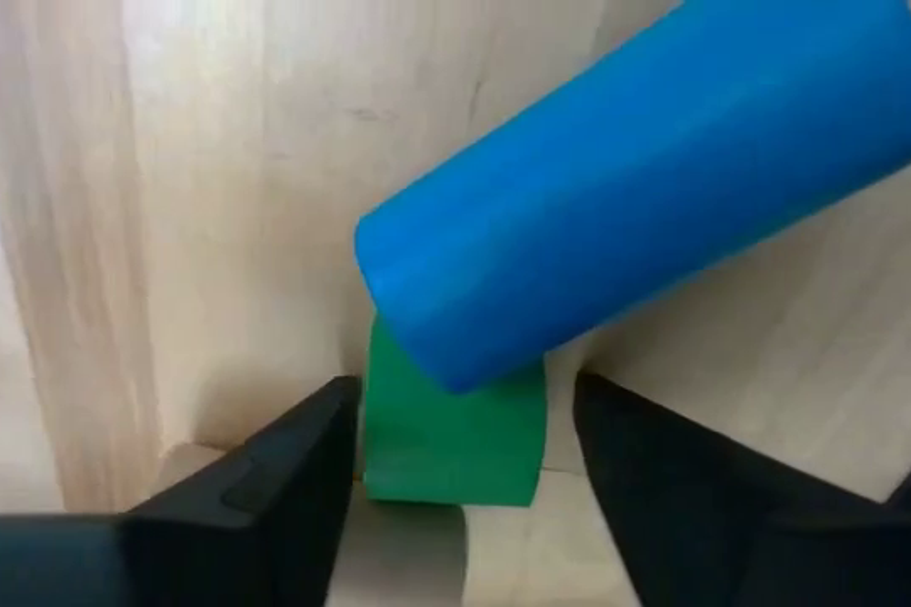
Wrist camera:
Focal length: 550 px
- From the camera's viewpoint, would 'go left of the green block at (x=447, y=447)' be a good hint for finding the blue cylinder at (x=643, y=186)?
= no
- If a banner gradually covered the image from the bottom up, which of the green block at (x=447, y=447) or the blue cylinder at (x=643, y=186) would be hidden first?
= the green block
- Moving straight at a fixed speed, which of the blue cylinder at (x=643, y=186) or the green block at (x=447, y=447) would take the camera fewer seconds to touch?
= the blue cylinder
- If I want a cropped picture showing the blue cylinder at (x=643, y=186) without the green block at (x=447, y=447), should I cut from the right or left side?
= left
